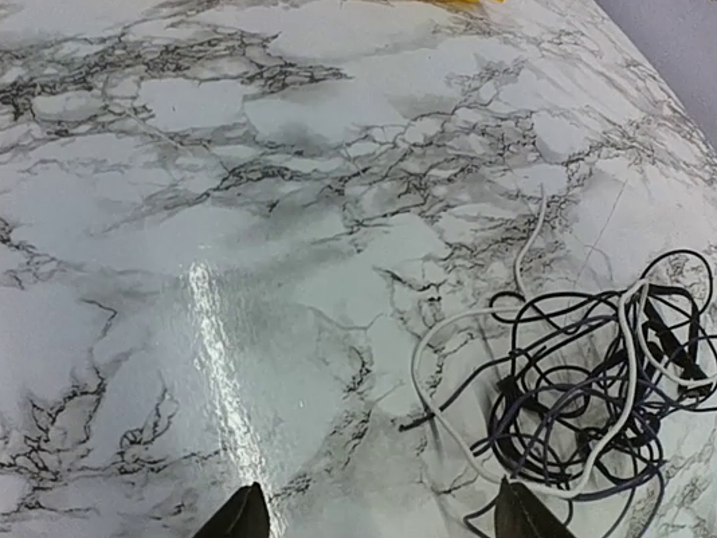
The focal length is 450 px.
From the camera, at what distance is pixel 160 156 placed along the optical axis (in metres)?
0.193

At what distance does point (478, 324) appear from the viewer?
208 mm

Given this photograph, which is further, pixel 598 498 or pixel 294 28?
pixel 294 28

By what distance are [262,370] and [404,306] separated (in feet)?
0.227

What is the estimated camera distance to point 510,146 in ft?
0.932

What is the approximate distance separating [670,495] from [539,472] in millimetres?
110

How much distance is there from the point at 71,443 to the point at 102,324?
0.151 feet

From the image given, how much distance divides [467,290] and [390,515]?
11.1 cm

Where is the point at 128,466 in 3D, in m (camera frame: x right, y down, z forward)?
(-0.080, 0.067, 0.133)

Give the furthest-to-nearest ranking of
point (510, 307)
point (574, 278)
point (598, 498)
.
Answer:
point (574, 278)
point (510, 307)
point (598, 498)

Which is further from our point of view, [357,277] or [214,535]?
[357,277]

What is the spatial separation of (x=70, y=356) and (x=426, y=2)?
378 millimetres

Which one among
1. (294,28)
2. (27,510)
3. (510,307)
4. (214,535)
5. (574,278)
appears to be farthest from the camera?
(294,28)

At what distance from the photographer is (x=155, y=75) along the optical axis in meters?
0.214

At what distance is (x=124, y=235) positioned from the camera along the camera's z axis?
0.170 meters

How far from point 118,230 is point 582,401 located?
0.232 meters

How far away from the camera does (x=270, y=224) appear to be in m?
0.196

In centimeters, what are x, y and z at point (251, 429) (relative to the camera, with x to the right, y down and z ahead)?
(-3.9, 5.8, 15.4)

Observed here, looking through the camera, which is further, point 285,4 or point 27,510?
point 285,4

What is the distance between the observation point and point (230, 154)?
0.675 feet

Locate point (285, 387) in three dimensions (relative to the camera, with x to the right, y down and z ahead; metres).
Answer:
(-0.028, 0.044, 0.165)

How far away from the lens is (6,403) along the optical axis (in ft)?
0.410

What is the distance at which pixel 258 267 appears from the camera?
184 millimetres
